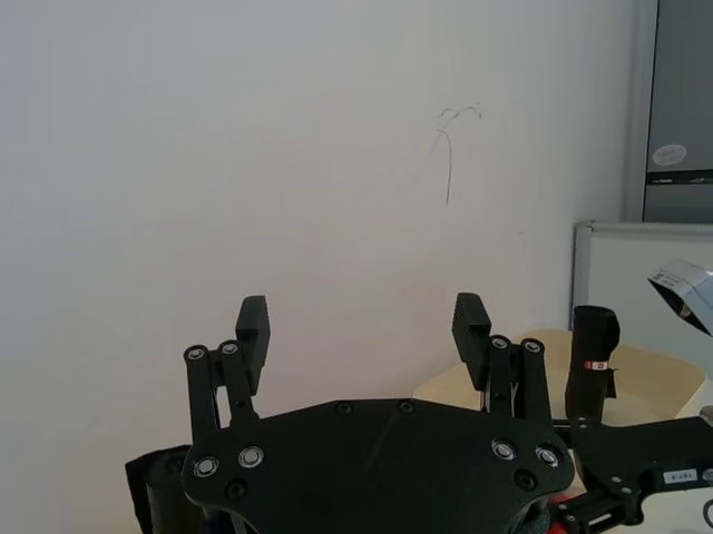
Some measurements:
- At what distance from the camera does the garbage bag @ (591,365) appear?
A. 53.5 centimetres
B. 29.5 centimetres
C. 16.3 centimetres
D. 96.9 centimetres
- A
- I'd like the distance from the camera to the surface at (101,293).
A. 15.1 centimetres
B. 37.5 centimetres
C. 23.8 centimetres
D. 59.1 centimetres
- B
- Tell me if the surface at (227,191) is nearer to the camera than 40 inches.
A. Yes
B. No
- A
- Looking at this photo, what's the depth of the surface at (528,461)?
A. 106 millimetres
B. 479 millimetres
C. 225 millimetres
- A
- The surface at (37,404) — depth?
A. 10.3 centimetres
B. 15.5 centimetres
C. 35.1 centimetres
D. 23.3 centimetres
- C
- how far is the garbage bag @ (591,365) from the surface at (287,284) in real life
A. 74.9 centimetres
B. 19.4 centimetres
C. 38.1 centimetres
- C
